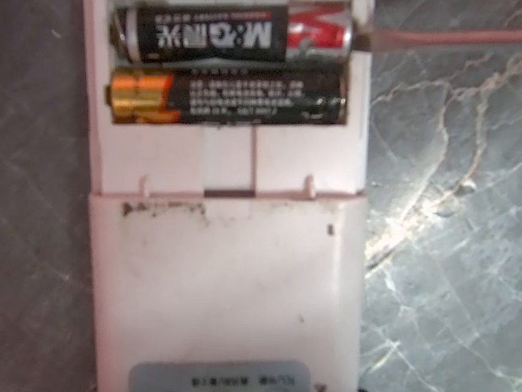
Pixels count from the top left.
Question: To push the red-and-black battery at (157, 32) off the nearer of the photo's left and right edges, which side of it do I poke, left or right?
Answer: Right.

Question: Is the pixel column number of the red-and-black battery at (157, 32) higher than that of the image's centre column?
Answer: No.

